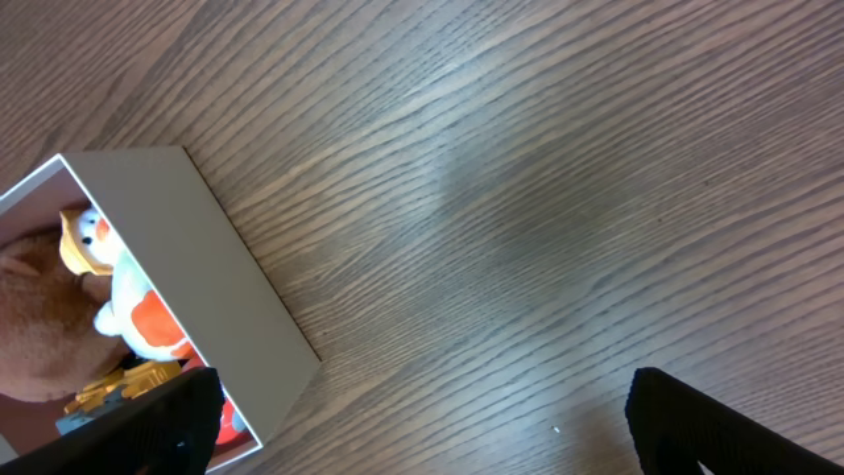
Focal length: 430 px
What side-to-side motion aligns the claw with the brown plush at [57, 354]?
Answer: For the brown plush at [57, 354]: 240 millimetres to the left.
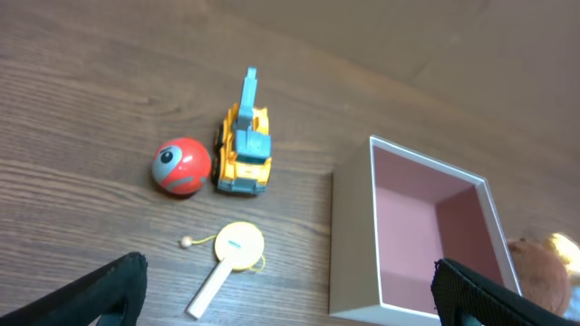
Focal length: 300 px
What side-to-side motion aligns the claw with the brown plush at [540, 270]?
Answer: For the brown plush at [540, 270]: 326 millimetres to the right.
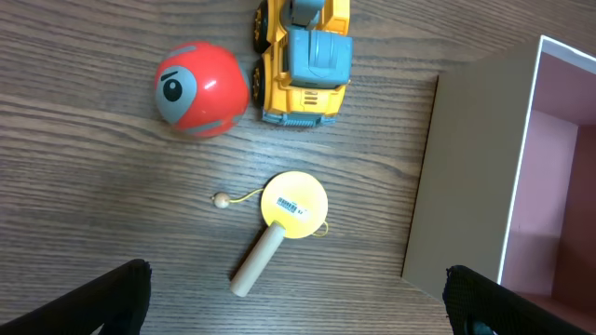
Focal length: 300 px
What side-to-side motion aligns the claw with the ball at [201, 80]?
Answer: For the ball at [201, 80]: 54 millimetres to the left.
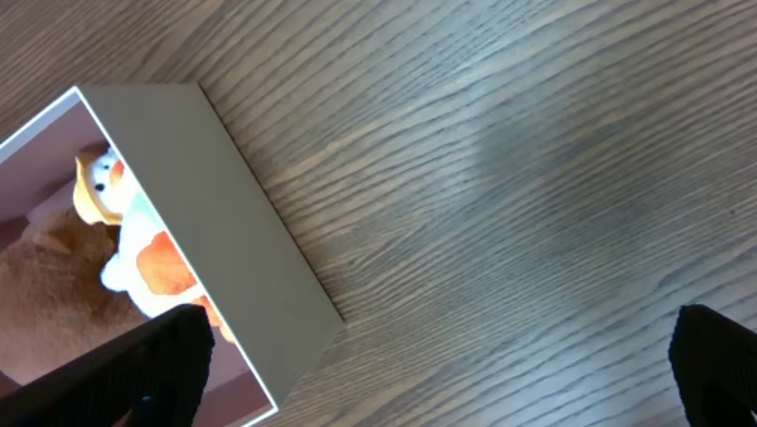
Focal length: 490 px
What side-to-side motion aligns the claw with the brown plush at [47, 313]?
Answer: For the brown plush at [47, 313]: 233 millimetres to the left.
